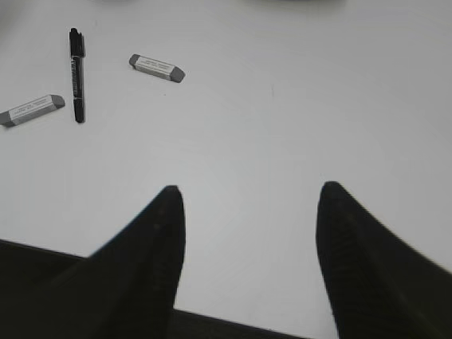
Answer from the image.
| TCP lateral offset to the black pen @ (75, 37) | 20.8 cm to the left |
| distance from camera to the black pen @ (75, 37) | 47.9 cm |
